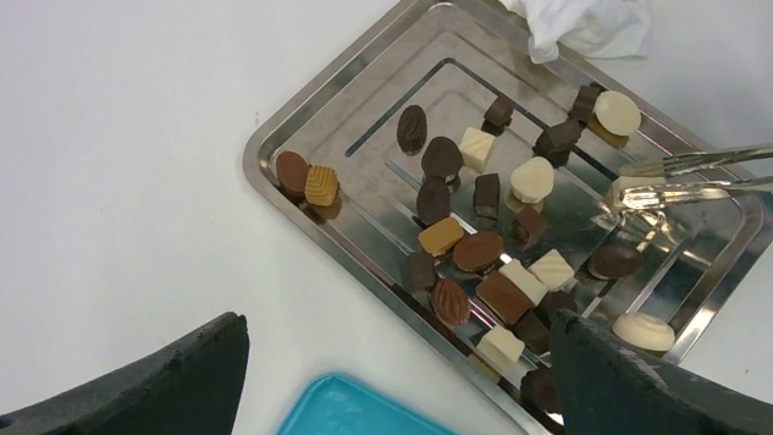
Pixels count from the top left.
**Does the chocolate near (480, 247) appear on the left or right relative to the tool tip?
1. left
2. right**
2

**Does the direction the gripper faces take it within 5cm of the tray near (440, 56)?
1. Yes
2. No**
2

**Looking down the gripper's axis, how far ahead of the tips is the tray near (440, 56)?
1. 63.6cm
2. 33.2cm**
2

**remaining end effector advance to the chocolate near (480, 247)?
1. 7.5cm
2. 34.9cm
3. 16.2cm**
3

